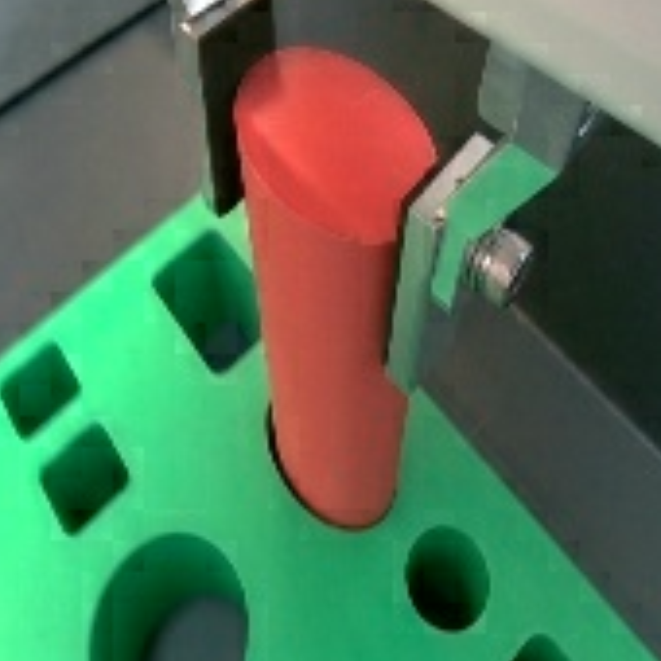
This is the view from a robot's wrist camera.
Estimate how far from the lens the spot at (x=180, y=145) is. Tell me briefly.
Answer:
0.368 m or so.
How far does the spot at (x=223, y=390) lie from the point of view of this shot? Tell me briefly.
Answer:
The spot at (x=223, y=390) sits about 0.232 m away.
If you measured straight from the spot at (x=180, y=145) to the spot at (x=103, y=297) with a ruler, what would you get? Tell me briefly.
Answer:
That's roughly 0.134 m.
